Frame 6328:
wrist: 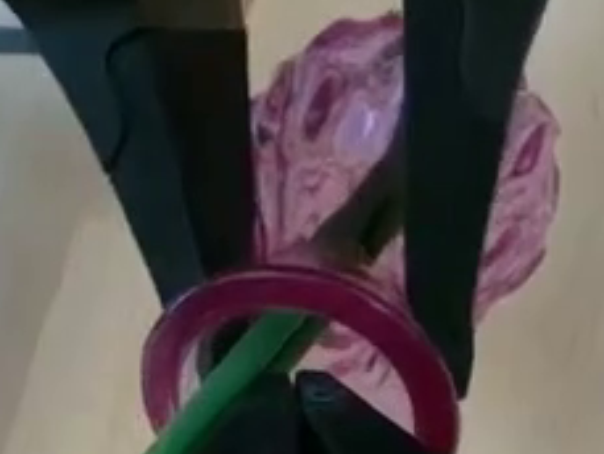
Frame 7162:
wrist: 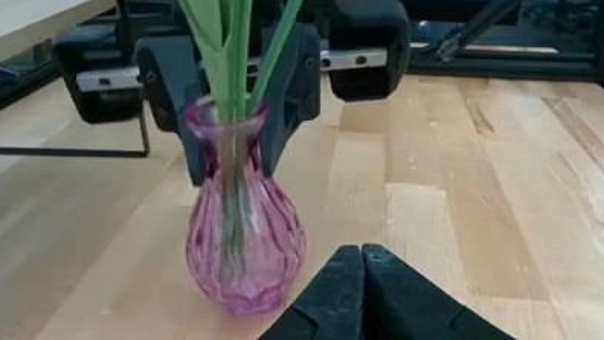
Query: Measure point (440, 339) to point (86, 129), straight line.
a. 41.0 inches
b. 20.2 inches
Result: b
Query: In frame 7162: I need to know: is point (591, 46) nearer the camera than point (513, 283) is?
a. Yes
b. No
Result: b
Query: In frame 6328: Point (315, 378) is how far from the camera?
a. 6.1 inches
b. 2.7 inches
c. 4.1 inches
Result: c
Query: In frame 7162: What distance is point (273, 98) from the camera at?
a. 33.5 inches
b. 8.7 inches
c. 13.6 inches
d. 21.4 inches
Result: b
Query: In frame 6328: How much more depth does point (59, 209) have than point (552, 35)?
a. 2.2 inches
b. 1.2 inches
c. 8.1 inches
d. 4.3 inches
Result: a
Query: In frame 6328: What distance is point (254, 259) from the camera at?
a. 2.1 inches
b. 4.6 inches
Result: b
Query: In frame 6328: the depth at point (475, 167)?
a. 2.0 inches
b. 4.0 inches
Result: b
